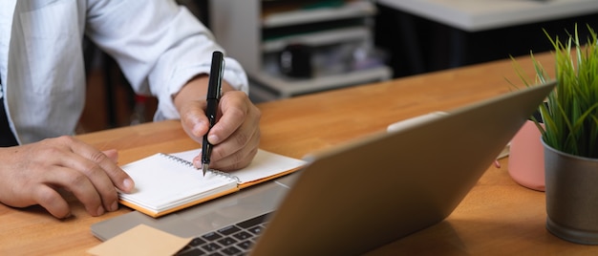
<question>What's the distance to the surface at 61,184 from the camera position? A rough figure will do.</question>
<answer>Approximately 118 cm.</answer>
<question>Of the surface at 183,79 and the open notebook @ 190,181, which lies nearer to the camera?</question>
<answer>Looks like the open notebook @ 190,181.</answer>
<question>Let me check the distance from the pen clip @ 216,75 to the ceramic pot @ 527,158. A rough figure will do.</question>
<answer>approx 36 cm</answer>
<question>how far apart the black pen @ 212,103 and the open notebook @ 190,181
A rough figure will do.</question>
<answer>Approximately 12 cm.</answer>
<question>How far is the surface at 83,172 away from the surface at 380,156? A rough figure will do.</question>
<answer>Close to 37 cm.</answer>
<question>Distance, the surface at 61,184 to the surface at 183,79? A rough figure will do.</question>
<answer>Best guess: 35 cm.</answer>
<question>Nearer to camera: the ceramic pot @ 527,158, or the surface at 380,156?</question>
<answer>The surface at 380,156 is closer.</answer>
